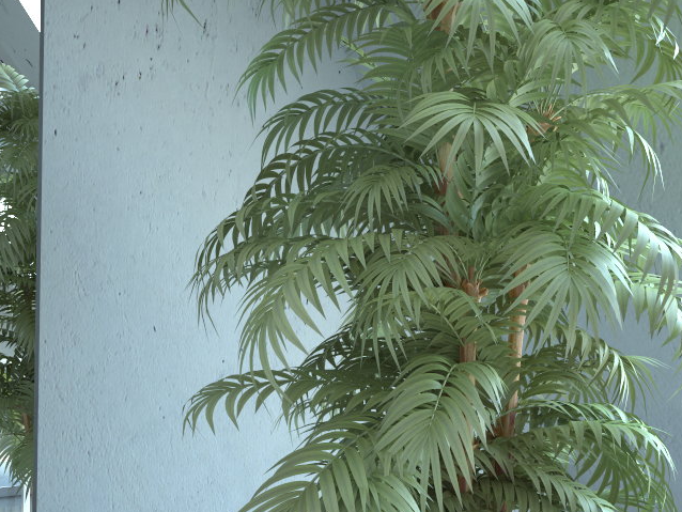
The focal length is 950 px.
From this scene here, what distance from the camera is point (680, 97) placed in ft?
4.42

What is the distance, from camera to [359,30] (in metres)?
1.70

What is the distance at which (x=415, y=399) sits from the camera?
1270 mm

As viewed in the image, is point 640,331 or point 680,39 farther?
point 640,331

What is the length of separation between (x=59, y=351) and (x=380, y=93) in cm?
113

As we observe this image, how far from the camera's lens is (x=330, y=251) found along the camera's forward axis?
1.25 meters

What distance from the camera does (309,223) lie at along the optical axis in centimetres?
153

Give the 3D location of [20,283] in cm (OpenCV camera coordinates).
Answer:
(-74, 6, 219)

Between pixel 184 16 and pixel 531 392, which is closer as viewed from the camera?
pixel 531 392

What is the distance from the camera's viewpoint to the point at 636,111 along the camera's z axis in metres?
1.76

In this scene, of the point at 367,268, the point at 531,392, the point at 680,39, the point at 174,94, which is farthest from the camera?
the point at 174,94

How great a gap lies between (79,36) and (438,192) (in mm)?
1145

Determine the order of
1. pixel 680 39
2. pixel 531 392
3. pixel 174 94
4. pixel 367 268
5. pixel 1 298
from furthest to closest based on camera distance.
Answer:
pixel 174 94 → pixel 1 298 → pixel 680 39 → pixel 531 392 → pixel 367 268

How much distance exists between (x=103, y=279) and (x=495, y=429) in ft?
3.66

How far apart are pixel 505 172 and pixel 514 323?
0.82ft

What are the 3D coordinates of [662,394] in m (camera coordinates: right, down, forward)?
(0.89, 0.39, 2.63)

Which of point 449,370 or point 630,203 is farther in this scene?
point 630,203

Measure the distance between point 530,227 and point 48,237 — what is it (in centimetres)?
128

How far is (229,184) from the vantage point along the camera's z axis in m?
2.50

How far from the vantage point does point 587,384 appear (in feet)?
5.40

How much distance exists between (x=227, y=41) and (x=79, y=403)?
1004 mm

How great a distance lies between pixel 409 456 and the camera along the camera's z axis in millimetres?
1242

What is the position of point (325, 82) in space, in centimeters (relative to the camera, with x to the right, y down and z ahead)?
(-4, -48, 268)
